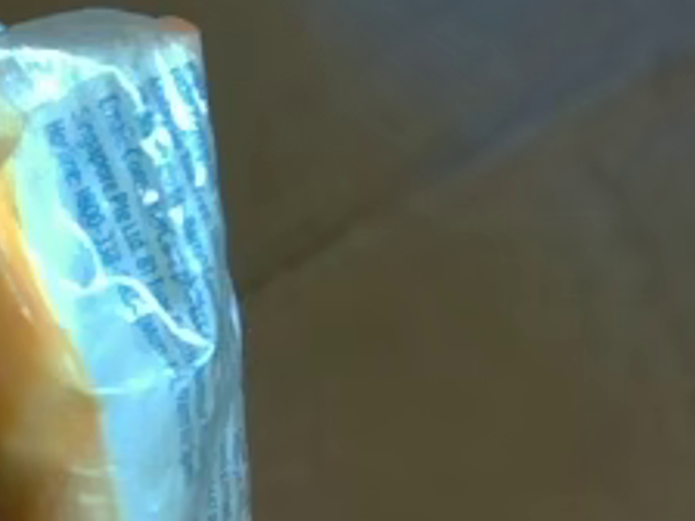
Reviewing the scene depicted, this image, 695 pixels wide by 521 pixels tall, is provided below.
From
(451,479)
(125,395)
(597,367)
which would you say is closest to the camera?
(125,395)

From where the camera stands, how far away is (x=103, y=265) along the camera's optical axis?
7.9 cm

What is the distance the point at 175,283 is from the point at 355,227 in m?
0.153

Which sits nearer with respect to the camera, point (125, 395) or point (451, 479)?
point (125, 395)

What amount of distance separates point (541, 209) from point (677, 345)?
43 millimetres

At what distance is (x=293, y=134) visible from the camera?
0.232 meters

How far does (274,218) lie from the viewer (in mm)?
241

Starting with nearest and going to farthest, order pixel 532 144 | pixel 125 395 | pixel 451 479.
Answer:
pixel 125 395, pixel 532 144, pixel 451 479

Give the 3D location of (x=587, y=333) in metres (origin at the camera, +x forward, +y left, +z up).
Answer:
(0.239, -0.052, -0.017)

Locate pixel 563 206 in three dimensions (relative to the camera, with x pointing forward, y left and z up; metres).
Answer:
(0.227, -0.044, 0.011)

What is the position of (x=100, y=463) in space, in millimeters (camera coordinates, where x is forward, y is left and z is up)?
(76, 19, -16)

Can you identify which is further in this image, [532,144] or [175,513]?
[532,144]

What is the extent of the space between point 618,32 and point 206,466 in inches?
5.82

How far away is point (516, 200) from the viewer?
0.229m

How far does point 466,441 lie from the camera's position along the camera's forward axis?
25.8 cm

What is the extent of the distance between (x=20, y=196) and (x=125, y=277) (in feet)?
0.040

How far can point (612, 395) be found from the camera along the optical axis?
0.245 meters

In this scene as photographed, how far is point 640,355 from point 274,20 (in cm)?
11.0

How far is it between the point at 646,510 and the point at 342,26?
13.7cm

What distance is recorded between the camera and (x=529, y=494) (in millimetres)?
262

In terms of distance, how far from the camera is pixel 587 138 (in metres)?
0.220

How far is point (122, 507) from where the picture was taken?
0.254ft

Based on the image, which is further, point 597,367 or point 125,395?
point 597,367
